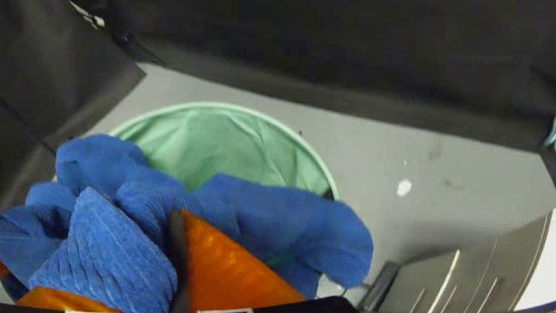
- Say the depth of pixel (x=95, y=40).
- Depth: 71.4 centimeters.
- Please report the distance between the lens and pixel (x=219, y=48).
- The camera is 74.5 centimeters from pixel (x=219, y=48).
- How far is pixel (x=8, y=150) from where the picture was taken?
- The camera is 68.0 centimeters from pixel (x=8, y=150).
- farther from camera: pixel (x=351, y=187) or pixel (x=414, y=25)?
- Looks like pixel (x=351, y=187).
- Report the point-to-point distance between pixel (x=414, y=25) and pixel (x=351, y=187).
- Looks like 39.8 centimeters.
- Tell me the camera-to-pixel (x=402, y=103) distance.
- I'd estimate 80.3 centimeters.
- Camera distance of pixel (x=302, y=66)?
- Depth: 75.7 centimeters.
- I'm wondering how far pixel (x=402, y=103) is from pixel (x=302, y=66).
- Estimated: 27.3 centimeters.
